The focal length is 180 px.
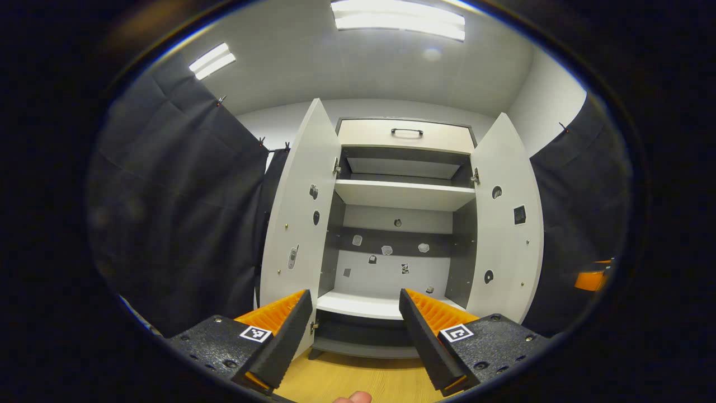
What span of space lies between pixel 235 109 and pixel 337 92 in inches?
66.41

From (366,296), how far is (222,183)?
1008mm

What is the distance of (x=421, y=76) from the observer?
4.422 feet

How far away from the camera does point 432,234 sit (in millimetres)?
724

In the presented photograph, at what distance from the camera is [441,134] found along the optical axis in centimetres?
52.5

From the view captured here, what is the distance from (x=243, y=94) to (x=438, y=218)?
2.796 metres

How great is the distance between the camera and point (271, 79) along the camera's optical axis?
1467 millimetres

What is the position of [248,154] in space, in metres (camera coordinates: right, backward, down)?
(-0.732, -1.022, -0.388)

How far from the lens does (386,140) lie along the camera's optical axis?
55.2cm

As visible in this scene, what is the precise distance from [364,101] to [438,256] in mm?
2039

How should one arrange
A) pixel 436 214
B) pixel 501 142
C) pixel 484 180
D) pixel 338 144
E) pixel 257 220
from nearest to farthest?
pixel 501 142 → pixel 484 180 → pixel 338 144 → pixel 436 214 → pixel 257 220

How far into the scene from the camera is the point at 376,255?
0.751 metres

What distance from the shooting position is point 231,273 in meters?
0.825

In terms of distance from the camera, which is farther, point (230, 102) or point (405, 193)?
point (230, 102)

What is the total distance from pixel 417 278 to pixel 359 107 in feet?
6.575

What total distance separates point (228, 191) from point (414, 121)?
104.6 cm

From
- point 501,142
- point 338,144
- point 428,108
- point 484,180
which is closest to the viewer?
point 501,142

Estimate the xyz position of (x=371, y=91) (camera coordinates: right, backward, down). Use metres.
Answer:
(0.181, -1.725, -1.516)

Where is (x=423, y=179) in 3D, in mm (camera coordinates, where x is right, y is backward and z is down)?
(314, -788, -132)

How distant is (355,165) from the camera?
2.416 ft

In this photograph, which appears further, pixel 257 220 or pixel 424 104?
pixel 424 104

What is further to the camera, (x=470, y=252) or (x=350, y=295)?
(x=350, y=295)

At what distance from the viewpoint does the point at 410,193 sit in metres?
0.559
